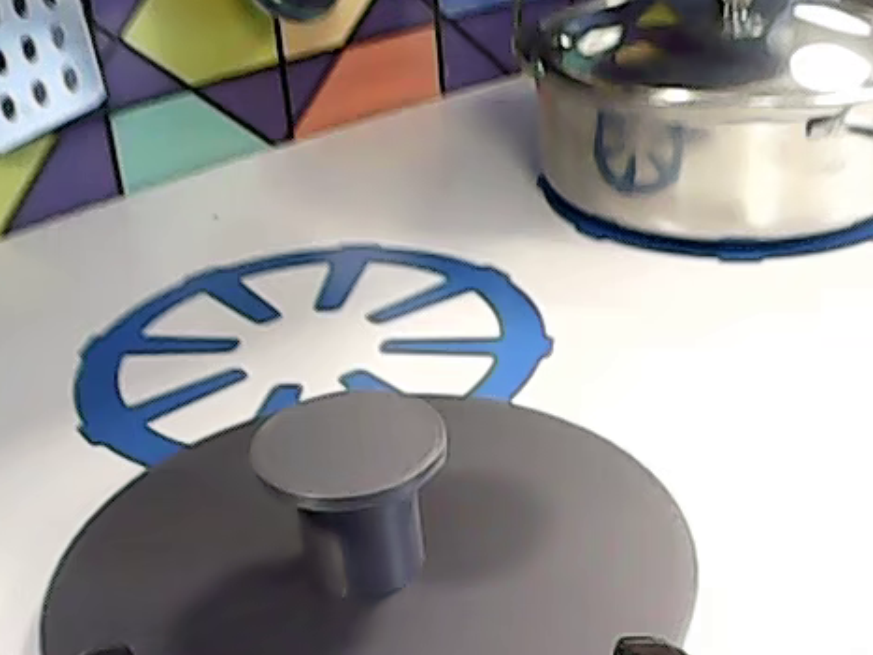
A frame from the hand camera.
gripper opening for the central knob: 22 mm.
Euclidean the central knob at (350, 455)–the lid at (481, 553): 27 mm.
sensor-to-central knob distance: 161 mm.
